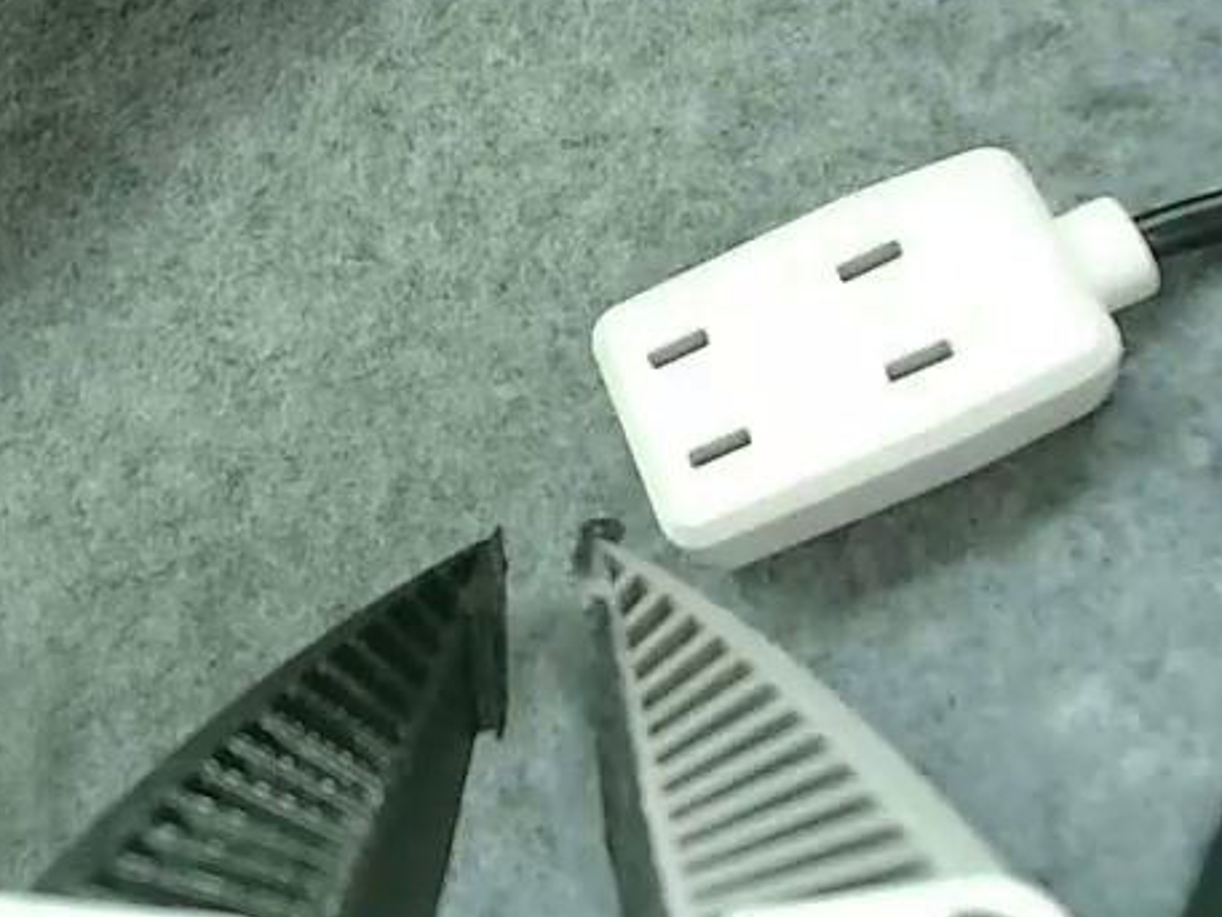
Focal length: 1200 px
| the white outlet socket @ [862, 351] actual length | 6 cm |
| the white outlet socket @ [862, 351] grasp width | 3 cm |
